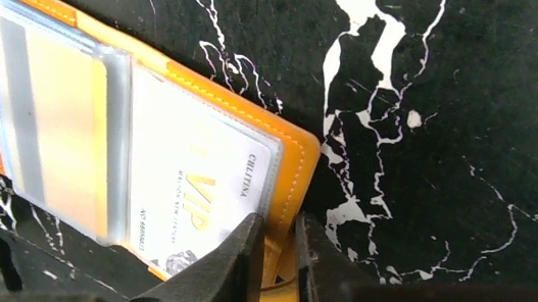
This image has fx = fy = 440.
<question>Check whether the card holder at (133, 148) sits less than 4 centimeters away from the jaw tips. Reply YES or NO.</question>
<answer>NO.</answer>
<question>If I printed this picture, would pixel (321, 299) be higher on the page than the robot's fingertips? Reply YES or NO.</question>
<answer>NO.</answer>
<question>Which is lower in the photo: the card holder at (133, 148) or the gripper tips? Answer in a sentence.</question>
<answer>In the photo, the gripper tips appear lower than the card holder at (133, 148).</answer>
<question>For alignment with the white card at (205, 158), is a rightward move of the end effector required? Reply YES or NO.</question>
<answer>NO.</answer>
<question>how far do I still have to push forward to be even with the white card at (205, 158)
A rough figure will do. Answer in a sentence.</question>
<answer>The forward offset of the white card at (205, 158) from the gripper's fingertips along the approach axis is 2 centimeters.</answer>
